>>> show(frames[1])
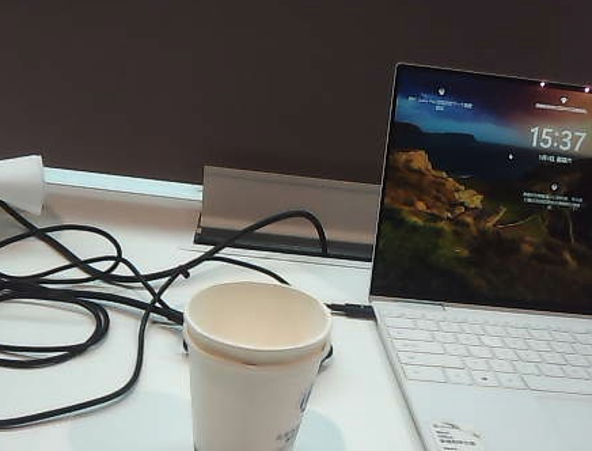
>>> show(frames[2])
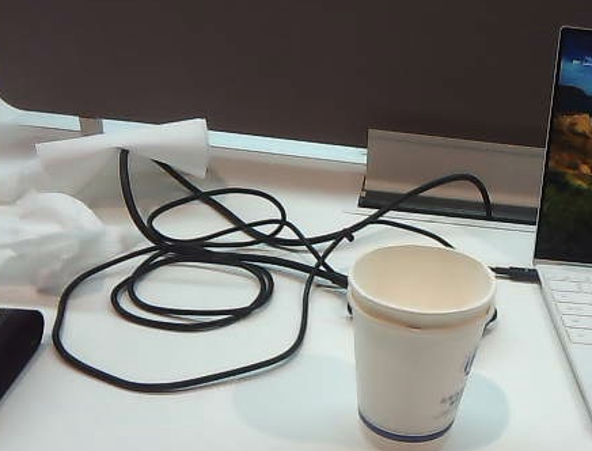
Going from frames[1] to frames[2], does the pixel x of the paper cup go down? no
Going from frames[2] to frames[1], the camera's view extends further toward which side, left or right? right
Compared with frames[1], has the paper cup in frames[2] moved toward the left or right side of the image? right
